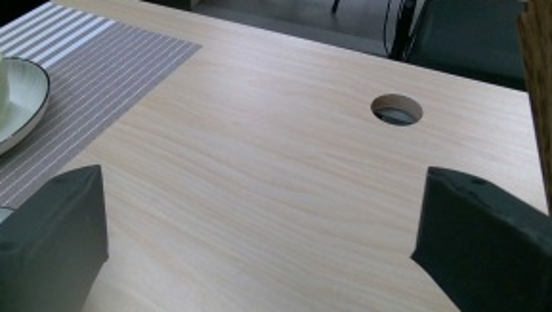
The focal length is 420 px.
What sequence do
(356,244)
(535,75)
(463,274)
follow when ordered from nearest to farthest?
(463,274) < (535,75) < (356,244)

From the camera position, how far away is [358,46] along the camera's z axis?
5.712ft

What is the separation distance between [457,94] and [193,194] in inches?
11.43

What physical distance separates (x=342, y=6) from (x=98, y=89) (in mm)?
1708

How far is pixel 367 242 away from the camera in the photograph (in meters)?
0.324

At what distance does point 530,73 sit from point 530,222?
0.377 feet

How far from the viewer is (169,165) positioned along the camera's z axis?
375 millimetres

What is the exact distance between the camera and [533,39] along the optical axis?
16.1cm

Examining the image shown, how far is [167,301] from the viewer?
284mm

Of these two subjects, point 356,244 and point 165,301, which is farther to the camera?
point 356,244

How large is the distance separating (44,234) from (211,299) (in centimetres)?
23.3

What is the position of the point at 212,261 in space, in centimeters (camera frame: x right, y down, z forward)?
(-4.8, 7.9, 30.8)

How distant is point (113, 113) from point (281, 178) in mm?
198

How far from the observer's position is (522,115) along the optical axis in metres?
0.430

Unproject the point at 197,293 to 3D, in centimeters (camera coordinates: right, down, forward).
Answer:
(-5.6, 9.8, 28.9)

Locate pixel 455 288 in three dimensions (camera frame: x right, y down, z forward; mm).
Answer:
(36, 27, 88)

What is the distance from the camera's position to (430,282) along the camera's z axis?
0.303 metres

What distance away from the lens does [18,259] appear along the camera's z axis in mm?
63

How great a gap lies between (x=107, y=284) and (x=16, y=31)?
17.75 inches

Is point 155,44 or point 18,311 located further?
point 155,44

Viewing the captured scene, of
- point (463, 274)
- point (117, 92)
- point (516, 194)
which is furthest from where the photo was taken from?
point (117, 92)

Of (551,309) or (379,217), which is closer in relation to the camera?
(551,309)

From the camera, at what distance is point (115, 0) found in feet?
2.019
